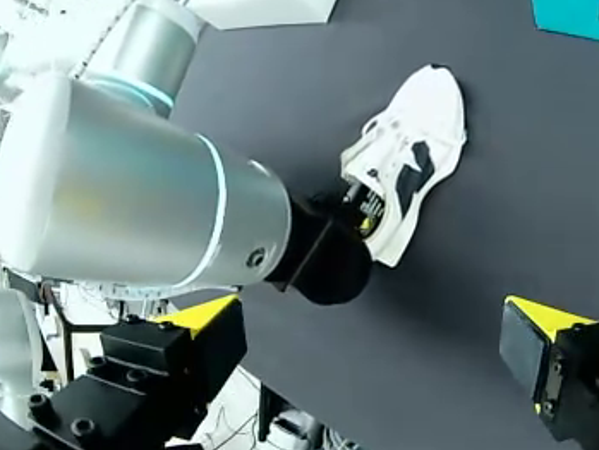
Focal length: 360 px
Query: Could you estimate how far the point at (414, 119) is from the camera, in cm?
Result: 42.4
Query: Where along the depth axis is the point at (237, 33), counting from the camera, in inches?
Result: 31.2
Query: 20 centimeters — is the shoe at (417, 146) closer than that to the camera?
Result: No
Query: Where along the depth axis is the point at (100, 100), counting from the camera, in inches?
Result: 5.9
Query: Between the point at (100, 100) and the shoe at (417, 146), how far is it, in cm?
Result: 36.6
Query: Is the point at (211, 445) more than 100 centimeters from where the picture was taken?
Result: Yes
